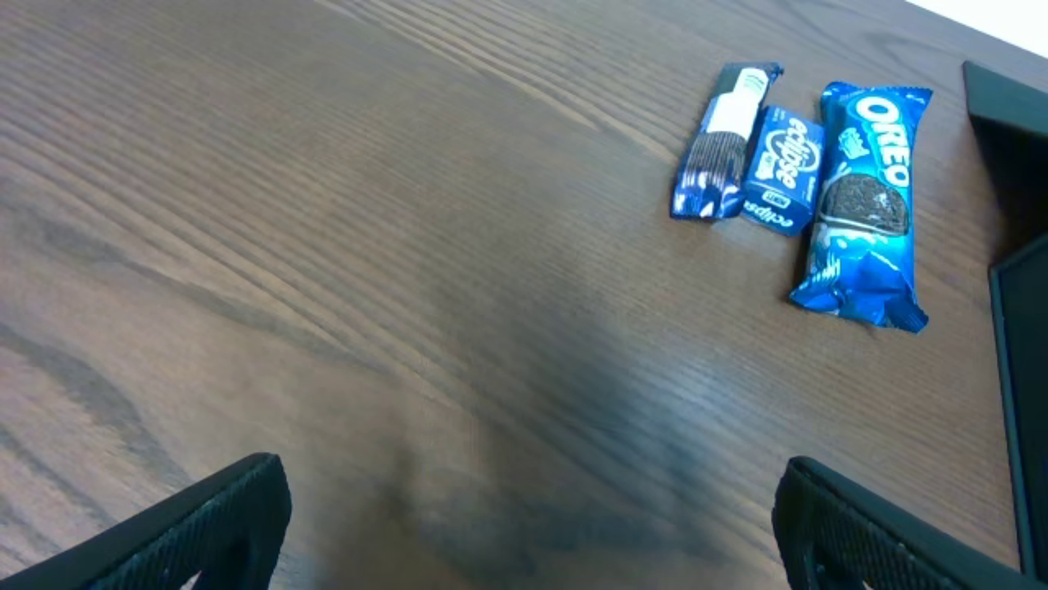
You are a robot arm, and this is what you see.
(1) With the gripper fingers opening to 5.5 cm, is the blue Eclipse gum pack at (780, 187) too wide to fit between them?
Solution: No.
(2) To get to the Oreo packet at (857, 287), does the blue Eclipse gum pack need to travel up or down in the frame?
Solution: Down.
(3) Should the Oreo packet at (857, 287) go down or up in the frame in order to reach the bar packet at (708, 190)?
Solution: Up.
